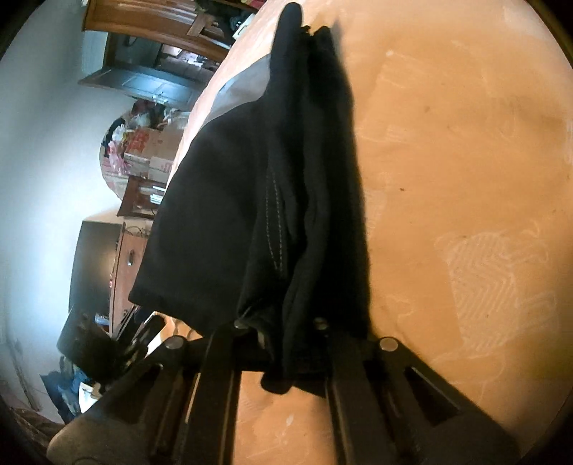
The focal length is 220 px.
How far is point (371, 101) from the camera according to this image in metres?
0.086

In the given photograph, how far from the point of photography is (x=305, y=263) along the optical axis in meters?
0.095

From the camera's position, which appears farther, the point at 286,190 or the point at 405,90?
the point at 286,190

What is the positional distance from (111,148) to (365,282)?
87.66 inches

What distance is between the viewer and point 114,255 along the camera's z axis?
1.333 m

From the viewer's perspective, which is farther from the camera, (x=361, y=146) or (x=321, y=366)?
(x=361, y=146)

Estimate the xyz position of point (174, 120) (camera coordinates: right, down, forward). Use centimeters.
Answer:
(-108.4, -104.9, 175.9)

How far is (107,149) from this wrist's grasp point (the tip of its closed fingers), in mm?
2277

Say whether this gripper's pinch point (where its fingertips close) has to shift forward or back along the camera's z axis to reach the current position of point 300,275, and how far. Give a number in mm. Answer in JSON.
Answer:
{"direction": "back", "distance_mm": 35}

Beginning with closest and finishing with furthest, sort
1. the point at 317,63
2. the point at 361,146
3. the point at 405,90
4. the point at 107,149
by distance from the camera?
the point at 405,90 < the point at 361,146 < the point at 317,63 < the point at 107,149

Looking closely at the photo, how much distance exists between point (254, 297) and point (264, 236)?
30 mm

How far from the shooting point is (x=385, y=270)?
0.077 m

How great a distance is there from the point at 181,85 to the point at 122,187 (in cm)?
136.1

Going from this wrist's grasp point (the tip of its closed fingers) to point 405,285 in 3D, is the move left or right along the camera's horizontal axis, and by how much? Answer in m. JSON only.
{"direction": "right", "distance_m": 0.041}

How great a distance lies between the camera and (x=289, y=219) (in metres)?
0.105

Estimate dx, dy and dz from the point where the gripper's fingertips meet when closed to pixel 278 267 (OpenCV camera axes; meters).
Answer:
(-0.005, -0.019, -0.027)

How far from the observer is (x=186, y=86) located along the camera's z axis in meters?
1.999

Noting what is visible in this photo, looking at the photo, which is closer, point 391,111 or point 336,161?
point 391,111

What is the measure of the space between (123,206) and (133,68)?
5.814 feet

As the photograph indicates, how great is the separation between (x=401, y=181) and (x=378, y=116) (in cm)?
3.4

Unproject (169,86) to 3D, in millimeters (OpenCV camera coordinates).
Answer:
(-1302, -1589, 1849)

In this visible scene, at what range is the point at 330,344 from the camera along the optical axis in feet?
0.236

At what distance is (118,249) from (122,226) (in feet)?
0.964

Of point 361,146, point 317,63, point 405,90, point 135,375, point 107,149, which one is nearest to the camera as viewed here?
point 135,375

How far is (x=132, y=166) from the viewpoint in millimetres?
1504

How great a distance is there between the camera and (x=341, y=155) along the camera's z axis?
0.336 ft

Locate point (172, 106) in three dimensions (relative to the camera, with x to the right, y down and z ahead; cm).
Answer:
(-115.0, -124.0, 178.0)
